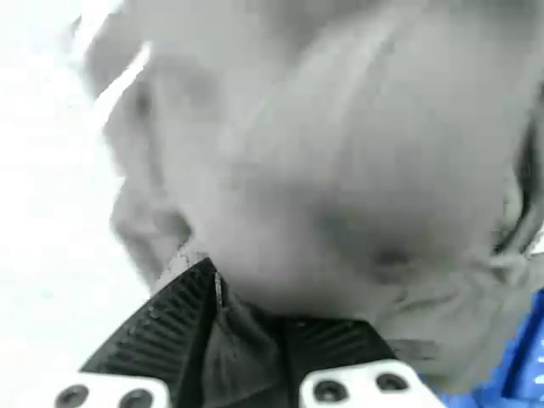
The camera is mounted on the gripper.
Range to the spot at pixel column 168, row 332?
[1] 5.1 cm [2] 9.0 cm [3] 2.9 cm [4] 15.8 cm
2
Range to the spot at pixel column 338, row 348?
[1] 5.8 cm [2] 8.6 cm
2
Range to the spot at pixel column 150, row 393?
[1] 27.9 cm [2] 7.1 cm [3] 14.0 cm
2
Range to the spot at pixel column 193, row 307?
[1] 39.7 cm [2] 9.9 cm [3] 15.7 cm [4] 25.0 cm
2
Range to the spot at pixel column 172, row 349?
[1] 8.5 cm [2] 16.8 cm
1
